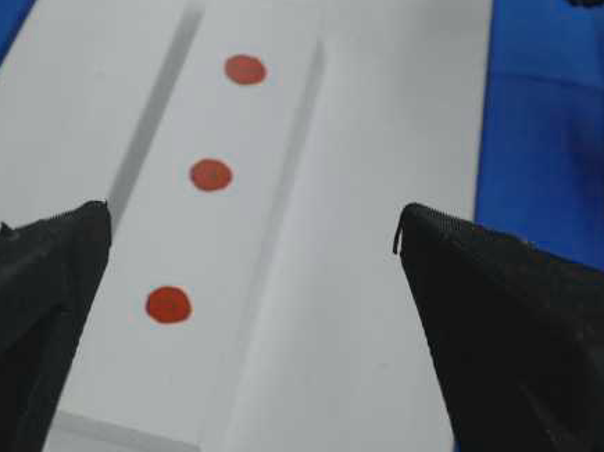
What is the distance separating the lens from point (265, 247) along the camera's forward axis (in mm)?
349

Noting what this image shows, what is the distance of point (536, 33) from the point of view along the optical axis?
0.46 meters

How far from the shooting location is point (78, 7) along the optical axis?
42.2 centimetres

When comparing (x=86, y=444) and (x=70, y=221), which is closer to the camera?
(x=70, y=221)

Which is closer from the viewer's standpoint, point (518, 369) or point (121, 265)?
point (518, 369)

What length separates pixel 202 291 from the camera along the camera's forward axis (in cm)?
32.7

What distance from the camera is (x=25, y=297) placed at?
122 millimetres

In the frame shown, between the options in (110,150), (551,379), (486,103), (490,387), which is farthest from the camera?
(486,103)

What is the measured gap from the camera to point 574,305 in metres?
0.11

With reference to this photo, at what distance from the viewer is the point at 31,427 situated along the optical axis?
129mm

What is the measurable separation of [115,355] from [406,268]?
170mm

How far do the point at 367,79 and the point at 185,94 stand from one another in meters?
0.09

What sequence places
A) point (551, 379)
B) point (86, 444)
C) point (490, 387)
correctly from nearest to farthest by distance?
point (551, 379) → point (490, 387) → point (86, 444)

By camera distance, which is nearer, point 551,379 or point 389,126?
point 551,379

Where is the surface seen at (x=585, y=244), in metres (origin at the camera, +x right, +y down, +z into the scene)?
(0.121, 0.008, 0.386)

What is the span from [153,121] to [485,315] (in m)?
0.29

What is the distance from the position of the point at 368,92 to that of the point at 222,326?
14.8cm

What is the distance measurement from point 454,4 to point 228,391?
0.797 feet

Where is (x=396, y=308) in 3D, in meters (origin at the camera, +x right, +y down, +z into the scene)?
(0.037, 0.032, 0.352)

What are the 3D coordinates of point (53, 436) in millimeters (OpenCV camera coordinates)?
(-86, 73, 306)

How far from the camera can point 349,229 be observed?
369mm

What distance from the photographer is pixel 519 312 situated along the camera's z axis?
0.356 ft

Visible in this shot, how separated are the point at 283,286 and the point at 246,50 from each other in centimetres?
11.5
